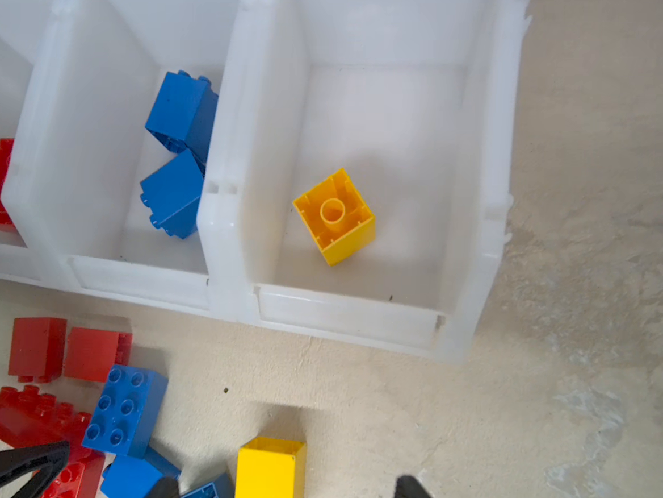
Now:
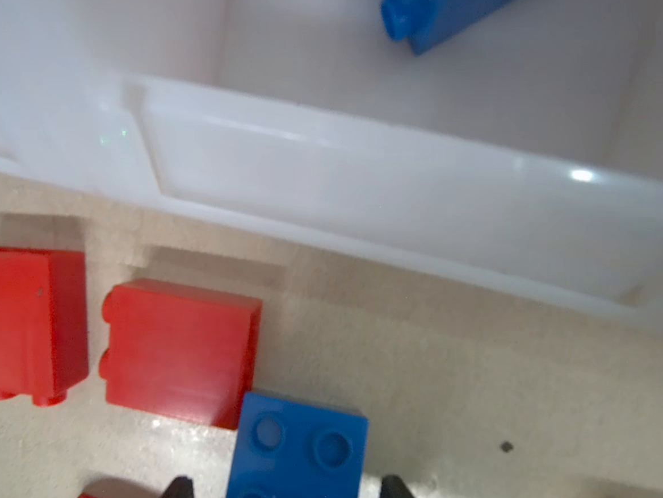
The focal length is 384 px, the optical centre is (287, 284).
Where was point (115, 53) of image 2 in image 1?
[66, 250]
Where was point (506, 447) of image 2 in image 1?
[226, 390]
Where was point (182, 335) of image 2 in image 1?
[93, 343]
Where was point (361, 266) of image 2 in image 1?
[169, 316]
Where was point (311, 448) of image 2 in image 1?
[131, 380]
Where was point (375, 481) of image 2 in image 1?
[175, 413]
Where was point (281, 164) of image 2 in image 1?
[108, 275]
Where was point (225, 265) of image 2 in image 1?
[119, 320]
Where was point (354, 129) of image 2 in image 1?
[122, 265]
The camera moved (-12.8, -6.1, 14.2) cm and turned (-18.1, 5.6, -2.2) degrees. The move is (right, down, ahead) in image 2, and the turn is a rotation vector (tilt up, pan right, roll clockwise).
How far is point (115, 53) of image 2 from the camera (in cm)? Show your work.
In image 1: (66, 250)
Lens distortion: small, but non-square pixels can throw off triangulation
Depth by eye ≈ 6.0 cm
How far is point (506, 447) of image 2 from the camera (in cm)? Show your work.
In image 1: (226, 390)
Lens distortion: small, but non-square pixels can throw off triangulation
Depth by eye ≈ 10.9 cm
